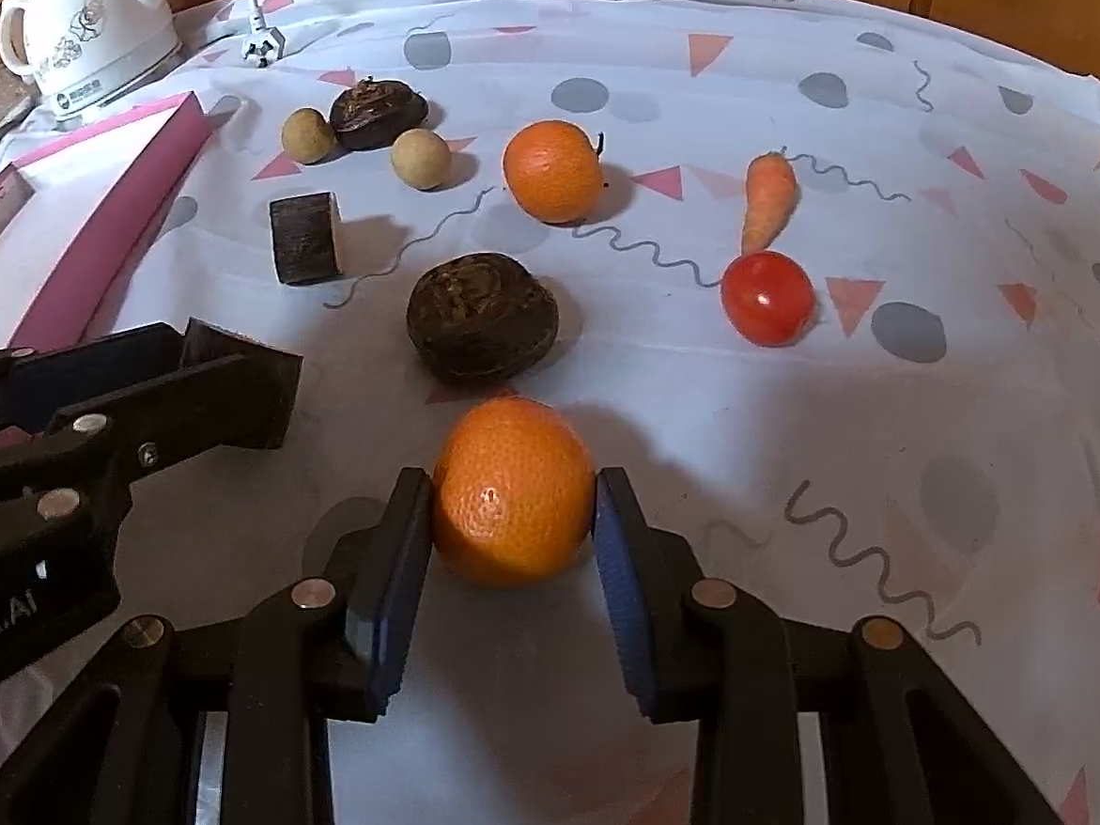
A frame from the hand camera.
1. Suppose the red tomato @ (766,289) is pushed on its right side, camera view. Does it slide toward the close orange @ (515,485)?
yes
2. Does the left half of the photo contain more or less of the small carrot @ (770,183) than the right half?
less
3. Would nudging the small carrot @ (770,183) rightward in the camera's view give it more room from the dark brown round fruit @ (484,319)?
yes
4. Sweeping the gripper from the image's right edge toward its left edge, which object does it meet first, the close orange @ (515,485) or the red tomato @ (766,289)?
the red tomato
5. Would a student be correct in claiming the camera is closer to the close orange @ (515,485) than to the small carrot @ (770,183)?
yes
